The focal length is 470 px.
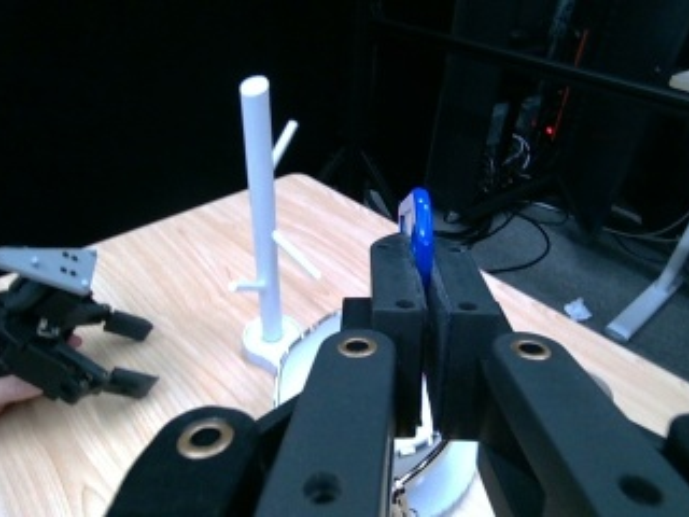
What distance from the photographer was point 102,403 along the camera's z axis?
424 millimetres

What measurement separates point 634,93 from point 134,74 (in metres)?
1.085

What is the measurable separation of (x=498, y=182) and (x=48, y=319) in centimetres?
176.3

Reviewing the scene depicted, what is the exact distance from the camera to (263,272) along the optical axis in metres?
0.415

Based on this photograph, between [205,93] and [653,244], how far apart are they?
68.50 inches

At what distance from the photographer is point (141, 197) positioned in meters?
1.233

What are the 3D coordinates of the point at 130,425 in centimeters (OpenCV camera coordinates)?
(-18.0, 14.1, 40.7)

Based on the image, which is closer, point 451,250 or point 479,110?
point 451,250

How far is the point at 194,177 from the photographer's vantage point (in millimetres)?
1308

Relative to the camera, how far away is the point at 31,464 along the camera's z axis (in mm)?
380

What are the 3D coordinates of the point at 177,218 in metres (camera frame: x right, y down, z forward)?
(-0.233, -0.056, 0.674)

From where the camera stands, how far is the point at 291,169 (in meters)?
1.604

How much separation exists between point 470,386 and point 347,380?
2.8 centimetres

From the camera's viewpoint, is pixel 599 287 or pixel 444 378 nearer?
pixel 444 378

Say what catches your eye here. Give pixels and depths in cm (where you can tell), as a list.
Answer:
- post [263, 205]: 37.8 cm
- blue tag [420, 229]

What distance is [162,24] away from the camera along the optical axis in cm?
108.3

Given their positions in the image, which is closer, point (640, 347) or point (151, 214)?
point (151, 214)

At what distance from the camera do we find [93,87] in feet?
3.441
